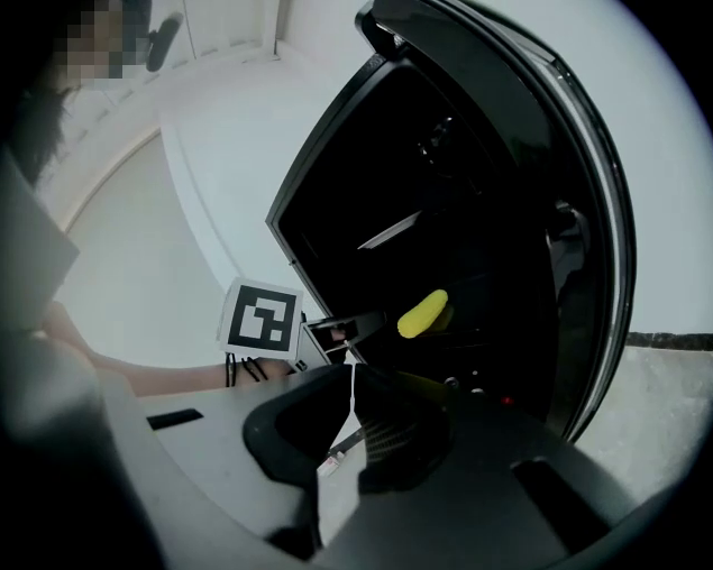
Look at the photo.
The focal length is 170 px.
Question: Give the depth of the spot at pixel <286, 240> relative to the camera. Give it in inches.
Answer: Approx. 12.4 inches

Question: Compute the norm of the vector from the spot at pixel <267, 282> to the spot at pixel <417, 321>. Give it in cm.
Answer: Approx. 61.4 centimetres

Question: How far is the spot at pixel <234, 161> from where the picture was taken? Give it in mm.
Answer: Approx. 610 millimetres

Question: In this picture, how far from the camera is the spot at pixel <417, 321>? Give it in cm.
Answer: Approx. 32.9 centimetres

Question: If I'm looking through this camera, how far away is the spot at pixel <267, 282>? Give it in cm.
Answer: Approx. 67.4 centimetres

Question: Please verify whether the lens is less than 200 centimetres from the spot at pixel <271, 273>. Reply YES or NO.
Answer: YES

